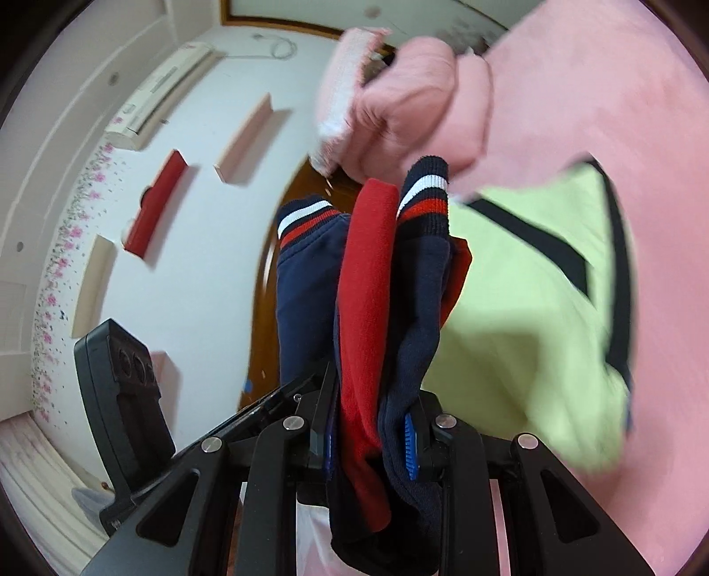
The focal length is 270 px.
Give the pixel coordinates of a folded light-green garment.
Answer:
(532, 319)

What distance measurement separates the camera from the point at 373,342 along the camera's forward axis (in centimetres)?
8.4

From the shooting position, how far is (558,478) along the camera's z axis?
0.153 ft
